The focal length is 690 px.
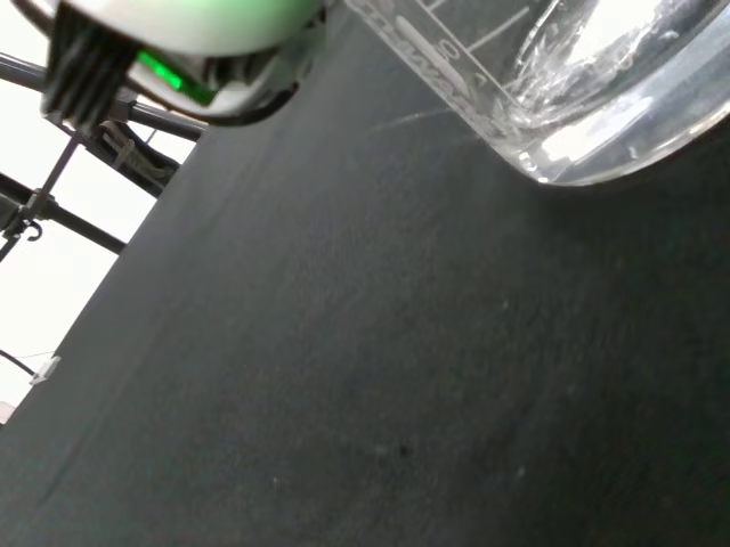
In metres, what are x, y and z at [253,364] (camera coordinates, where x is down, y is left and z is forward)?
(0.027, 0.034, 0.207)

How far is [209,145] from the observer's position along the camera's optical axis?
0.55 m

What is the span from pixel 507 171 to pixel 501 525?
0.279ft

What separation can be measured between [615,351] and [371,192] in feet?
0.41

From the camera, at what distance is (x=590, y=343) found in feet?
0.35

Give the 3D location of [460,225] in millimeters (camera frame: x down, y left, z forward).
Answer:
(-12, -21, 161)

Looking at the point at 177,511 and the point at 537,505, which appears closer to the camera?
the point at 537,505

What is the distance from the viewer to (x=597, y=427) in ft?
0.32

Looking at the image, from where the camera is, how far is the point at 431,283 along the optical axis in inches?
6.11

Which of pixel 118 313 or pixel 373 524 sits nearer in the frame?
pixel 373 524

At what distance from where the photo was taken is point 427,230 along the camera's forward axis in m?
0.17

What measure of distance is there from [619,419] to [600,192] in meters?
0.05

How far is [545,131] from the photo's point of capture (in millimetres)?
124

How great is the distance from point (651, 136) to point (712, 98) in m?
0.01

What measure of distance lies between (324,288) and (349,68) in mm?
173

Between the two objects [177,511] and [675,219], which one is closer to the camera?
[675,219]

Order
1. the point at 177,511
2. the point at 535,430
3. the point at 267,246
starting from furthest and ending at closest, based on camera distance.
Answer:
1. the point at 267,246
2. the point at 177,511
3. the point at 535,430

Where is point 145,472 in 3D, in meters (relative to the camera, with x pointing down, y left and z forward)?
(0.063, 0.071, 0.223)

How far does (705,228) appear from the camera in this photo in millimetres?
104

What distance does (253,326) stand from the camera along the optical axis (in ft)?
0.74

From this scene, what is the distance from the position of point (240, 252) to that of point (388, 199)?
0.11m

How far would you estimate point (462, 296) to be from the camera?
143 millimetres

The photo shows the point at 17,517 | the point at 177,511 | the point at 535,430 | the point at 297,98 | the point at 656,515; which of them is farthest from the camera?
the point at 297,98
